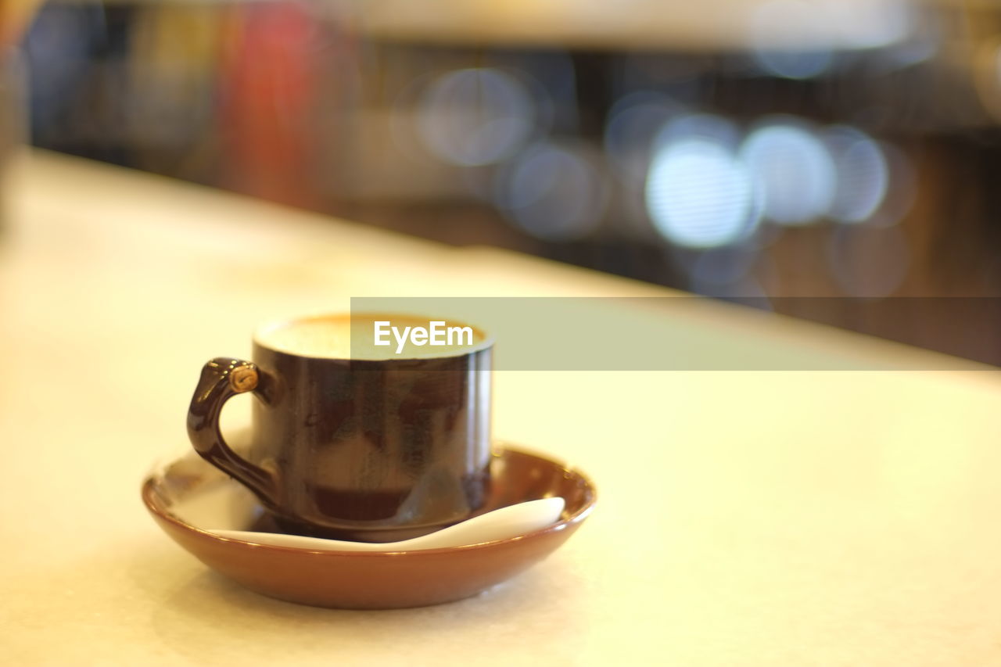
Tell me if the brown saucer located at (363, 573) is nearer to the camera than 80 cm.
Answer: yes
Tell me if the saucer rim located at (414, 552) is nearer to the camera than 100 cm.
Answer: yes
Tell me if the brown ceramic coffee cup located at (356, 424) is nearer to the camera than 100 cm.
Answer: yes
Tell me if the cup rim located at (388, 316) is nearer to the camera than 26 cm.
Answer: no
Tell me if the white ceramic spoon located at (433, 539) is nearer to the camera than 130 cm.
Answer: yes
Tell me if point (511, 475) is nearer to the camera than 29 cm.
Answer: no
